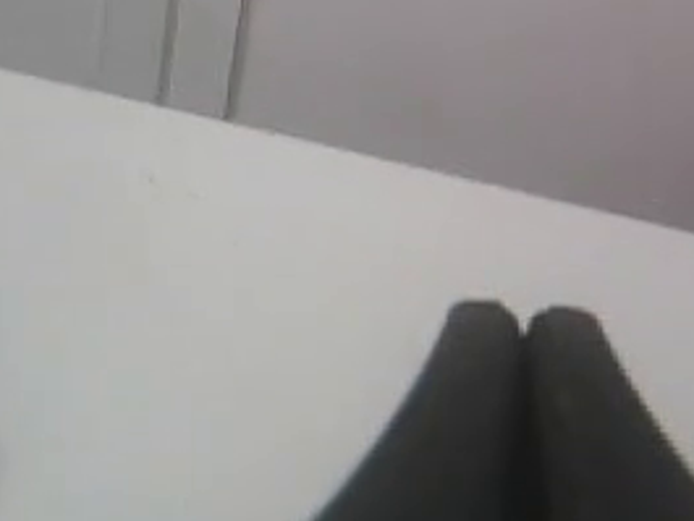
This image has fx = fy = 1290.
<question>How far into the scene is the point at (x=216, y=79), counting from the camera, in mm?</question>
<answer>1261</answer>
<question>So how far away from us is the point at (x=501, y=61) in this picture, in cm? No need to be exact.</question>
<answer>118</answer>
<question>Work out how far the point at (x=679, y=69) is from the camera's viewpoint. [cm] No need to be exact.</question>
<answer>113</answer>
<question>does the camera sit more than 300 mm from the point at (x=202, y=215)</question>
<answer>yes</answer>
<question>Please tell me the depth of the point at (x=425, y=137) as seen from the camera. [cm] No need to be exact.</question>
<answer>124</answer>
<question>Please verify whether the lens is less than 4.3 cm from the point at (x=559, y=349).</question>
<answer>no</answer>
